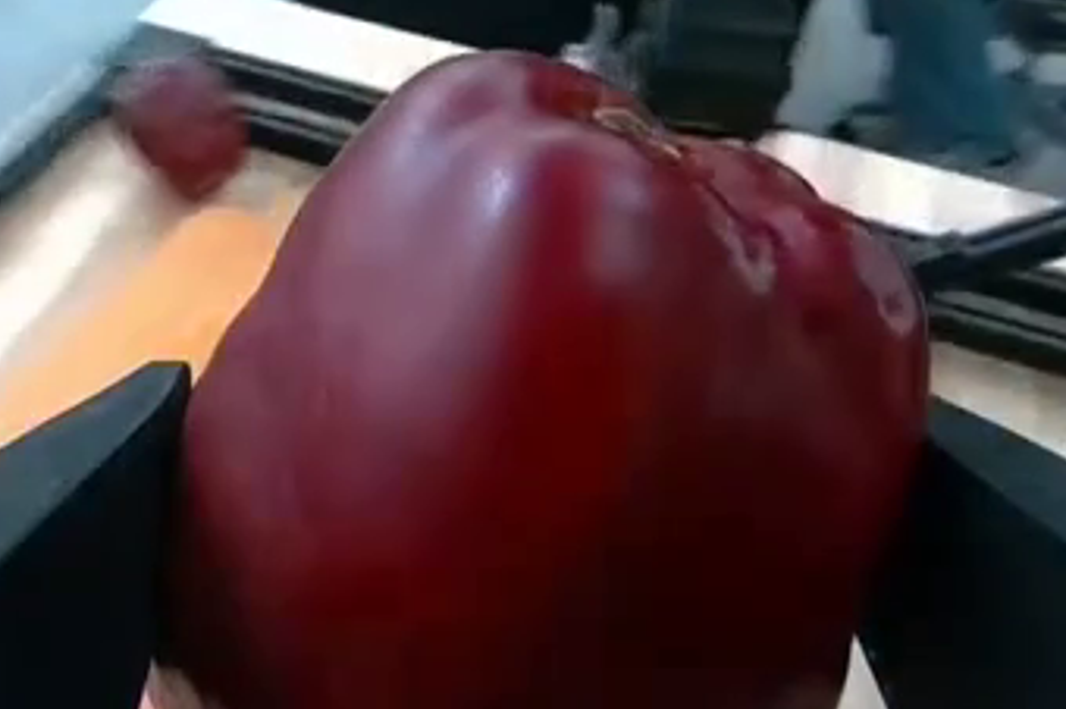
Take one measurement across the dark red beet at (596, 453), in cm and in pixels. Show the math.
Actual size: about 6.2 cm
Opposite edges: (190, 399), (908, 495)
Size in the image = sqrt((908 - 190)^2 + (495 - 399)^2) = 724 px
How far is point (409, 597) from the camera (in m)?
0.075
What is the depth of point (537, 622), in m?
0.074
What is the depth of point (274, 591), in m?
0.081
